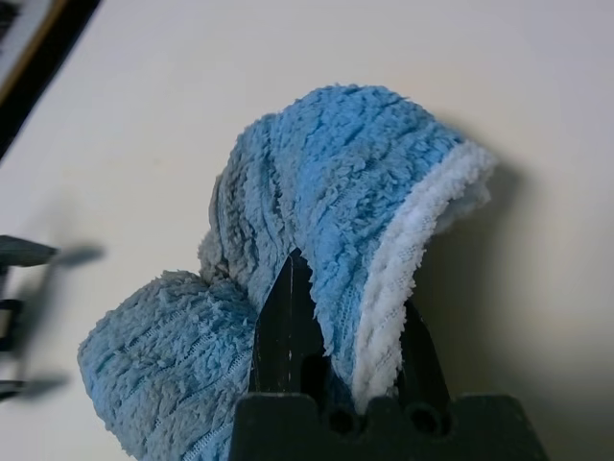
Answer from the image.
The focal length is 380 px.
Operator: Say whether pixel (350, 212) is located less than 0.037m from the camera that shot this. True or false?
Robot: false
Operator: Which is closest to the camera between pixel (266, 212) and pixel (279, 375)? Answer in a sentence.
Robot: Pixel (279, 375) is the nearer one.
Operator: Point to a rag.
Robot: (331, 177)
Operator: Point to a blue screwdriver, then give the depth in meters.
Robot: I don't see a blue screwdriver.
